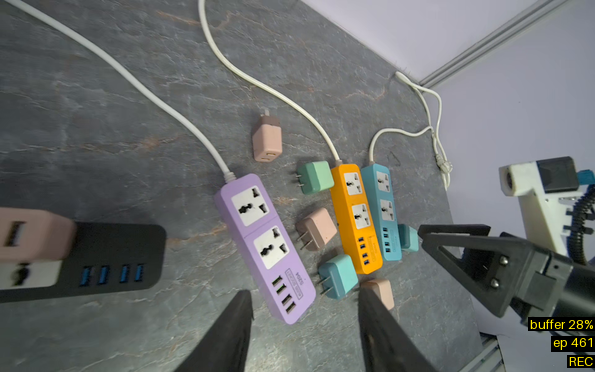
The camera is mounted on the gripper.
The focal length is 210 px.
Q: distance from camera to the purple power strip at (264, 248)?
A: 23.3 centimeters
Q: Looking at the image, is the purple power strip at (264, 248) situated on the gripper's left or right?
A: Left
